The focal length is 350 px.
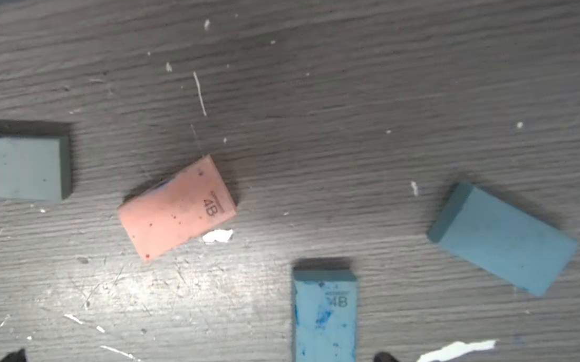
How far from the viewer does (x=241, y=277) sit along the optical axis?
15.6 centimetres

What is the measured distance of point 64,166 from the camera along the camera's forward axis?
0.427ft

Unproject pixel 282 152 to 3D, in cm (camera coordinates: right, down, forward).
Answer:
(-0.4, -1.1, 14.7)

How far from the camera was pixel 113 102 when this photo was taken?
133 millimetres

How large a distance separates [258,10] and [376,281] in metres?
0.114

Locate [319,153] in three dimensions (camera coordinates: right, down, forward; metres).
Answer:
(0.010, -0.010, 0.149)

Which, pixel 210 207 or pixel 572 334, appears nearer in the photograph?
pixel 210 207

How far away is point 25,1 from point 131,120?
0.062m

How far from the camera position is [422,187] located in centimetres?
15.7

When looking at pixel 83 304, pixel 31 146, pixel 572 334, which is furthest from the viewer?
pixel 572 334

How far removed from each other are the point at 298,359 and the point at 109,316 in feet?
0.283

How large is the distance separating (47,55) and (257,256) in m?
0.118

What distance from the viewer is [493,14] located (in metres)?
0.146

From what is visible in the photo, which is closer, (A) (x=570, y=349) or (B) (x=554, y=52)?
(B) (x=554, y=52)

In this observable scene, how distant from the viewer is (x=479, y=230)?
15.4 cm

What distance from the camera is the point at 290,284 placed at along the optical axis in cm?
16.0

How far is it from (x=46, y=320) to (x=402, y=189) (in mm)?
168

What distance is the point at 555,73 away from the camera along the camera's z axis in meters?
0.154

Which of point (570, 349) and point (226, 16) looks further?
point (570, 349)

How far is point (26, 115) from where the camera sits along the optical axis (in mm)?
129

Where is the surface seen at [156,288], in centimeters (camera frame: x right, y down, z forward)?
(-6.1, 4.6, 15.3)

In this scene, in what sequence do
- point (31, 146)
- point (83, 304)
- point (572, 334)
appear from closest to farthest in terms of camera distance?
point (31, 146), point (83, 304), point (572, 334)

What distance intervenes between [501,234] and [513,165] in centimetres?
2.5
